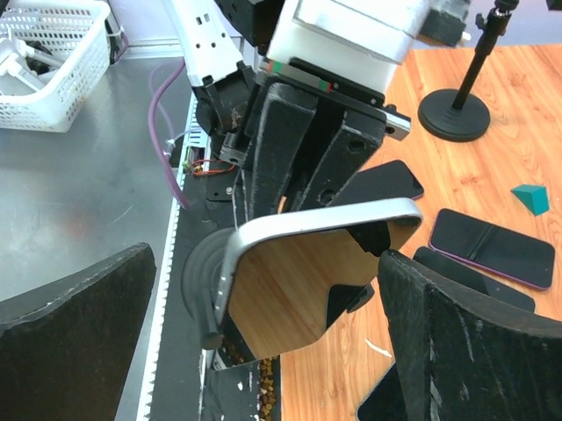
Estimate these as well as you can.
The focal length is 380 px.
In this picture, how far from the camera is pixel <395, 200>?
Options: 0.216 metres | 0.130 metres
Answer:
0.130 metres
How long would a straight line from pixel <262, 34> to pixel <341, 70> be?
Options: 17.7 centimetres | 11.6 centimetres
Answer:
11.6 centimetres
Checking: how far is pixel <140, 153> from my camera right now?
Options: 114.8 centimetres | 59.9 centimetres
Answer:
59.9 centimetres
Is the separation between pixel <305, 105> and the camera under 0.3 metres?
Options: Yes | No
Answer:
Yes
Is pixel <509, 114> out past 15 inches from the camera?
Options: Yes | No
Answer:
Yes
